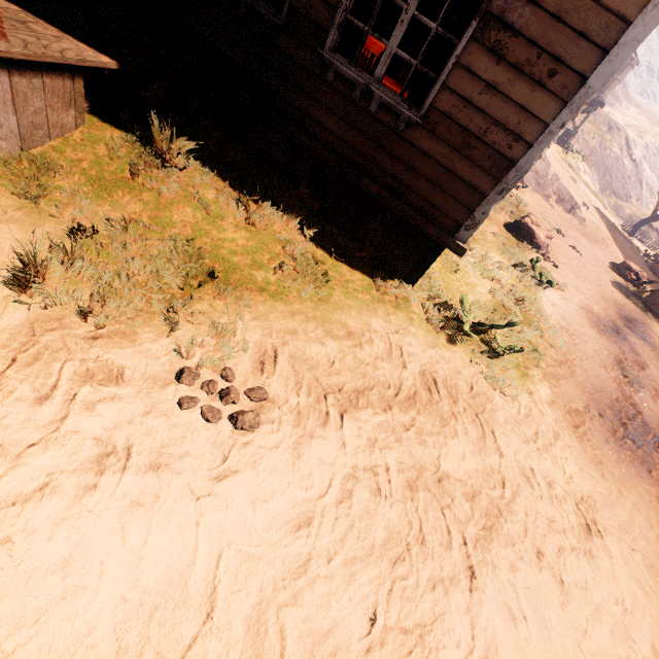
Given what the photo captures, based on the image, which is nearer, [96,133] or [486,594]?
[486,594]

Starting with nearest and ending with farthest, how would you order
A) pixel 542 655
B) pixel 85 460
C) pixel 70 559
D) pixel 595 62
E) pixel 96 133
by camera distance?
pixel 70 559 → pixel 85 460 → pixel 542 655 → pixel 595 62 → pixel 96 133

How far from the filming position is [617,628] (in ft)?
9.48

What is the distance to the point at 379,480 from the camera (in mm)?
2770

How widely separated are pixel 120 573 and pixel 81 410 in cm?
99

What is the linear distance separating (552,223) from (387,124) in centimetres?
1472

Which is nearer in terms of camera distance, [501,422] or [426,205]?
[501,422]

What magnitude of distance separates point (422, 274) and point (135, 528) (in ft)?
14.5

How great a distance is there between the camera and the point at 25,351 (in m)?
2.20

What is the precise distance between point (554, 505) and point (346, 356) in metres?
2.71

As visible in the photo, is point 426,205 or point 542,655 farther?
point 426,205

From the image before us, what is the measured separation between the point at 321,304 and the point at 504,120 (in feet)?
9.21

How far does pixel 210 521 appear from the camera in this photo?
204 centimetres

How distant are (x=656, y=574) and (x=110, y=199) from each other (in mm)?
6953

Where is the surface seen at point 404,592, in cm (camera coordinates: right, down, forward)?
(52, 183, 229)

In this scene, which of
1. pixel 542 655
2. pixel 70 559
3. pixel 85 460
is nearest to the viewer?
pixel 70 559

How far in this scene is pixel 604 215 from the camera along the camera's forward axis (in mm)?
22125

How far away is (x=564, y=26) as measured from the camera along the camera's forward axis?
306 cm

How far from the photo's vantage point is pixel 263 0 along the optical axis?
3.95 metres

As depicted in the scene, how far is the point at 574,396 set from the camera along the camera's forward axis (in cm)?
529

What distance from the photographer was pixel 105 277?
2699mm

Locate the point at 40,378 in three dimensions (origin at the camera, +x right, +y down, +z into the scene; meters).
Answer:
(-1.88, 0.32, 2.15)

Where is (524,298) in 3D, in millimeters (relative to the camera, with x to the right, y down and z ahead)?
(4090, -658, 6906)
